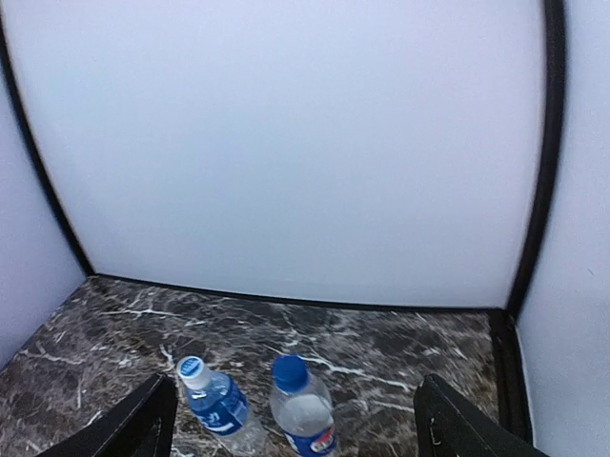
Let me check the distance from the spot at (562, 149) to the spot at (252, 301). I need it in cm. A rough figure will do.
=> 66 cm
From this vantage point, how far off is the spot at (151, 196)? I need it in cm. A rough figure will do.
=> 68 cm
Which has more distance from the camera: the spot at (562, 149) or the spot at (252, 301)?
=> The spot at (252, 301)
So how far away from us is the spot at (85, 20) in this picture? I need it in cm. A rough figure will do.
=> 49 cm
am i right that the spot at (237, 52) is further from camera than the spot at (323, 327)
(yes/no)
=> No
what's the real distance the spot at (237, 52) to the spot at (237, 372)
I need it in cm. A rough figure will do.
=> 54 cm
